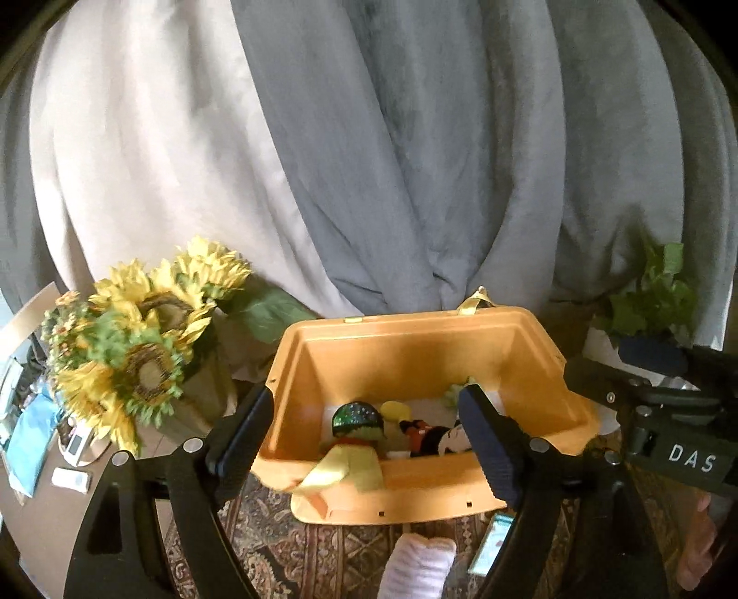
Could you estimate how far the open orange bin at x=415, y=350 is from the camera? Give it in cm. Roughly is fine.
33
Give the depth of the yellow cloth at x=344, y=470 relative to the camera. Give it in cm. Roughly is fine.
17
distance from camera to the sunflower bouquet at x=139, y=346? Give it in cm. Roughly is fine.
17
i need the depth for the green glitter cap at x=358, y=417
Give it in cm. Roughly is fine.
30
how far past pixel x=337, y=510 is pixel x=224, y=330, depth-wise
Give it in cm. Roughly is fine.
6
